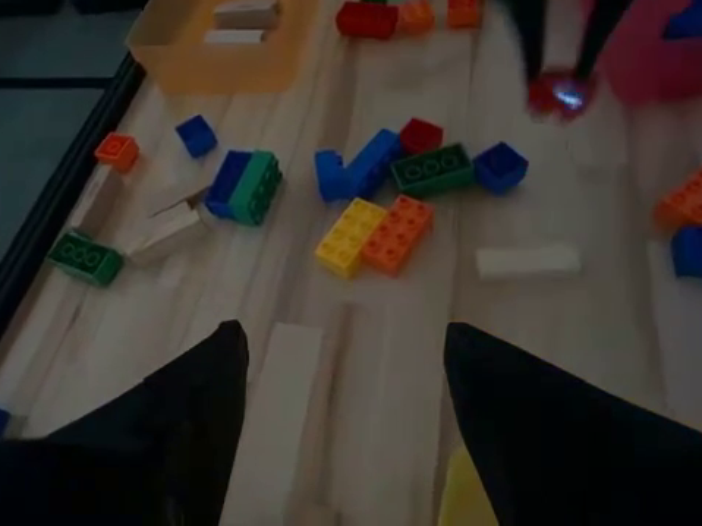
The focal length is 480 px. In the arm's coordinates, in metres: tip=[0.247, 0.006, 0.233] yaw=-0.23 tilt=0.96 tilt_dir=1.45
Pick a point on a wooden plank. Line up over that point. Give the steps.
Wooden plank: pixel (286, 416)
Spot straight below the gripper: (386, 503)
Offset right in the image ≈ -0.067 m
Offset up in the image ≈ 0.059 m
Image right, in the arm's axes = (cos(yaw), sin(yaw)) = (cos(-0.23), sin(-0.23)) = (0.974, -0.228)
Image up, in the arm's axes = (-sin(yaw), cos(yaw)) = (0.228, 0.974)
Move = offset right * image right + offset up * image up = -0.067 * (0.974, -0.228) + 0.059 * (0.228, 0.974) = (-0.052, 0.073) m
New position = tip + move = (0.247, 0.006) + (-0.052, 0.073) = (0.195, 0.079) m
Distance to move = sqrt((-0.052)^2 + 0.073^2) = 0.090 m
Lined up to begin with (within 0.02 m)? 0.090 >= 0.02, so no
